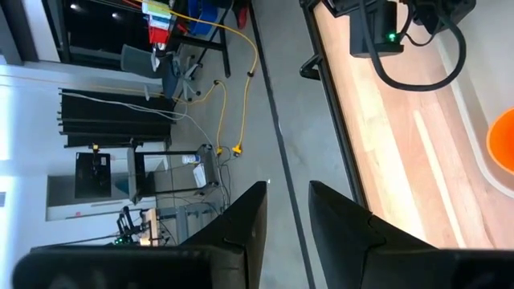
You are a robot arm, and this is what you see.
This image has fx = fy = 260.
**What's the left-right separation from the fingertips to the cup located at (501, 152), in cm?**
28.1 centimetres right

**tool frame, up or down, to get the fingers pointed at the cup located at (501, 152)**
down

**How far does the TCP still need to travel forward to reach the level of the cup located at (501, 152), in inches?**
7.6 inches

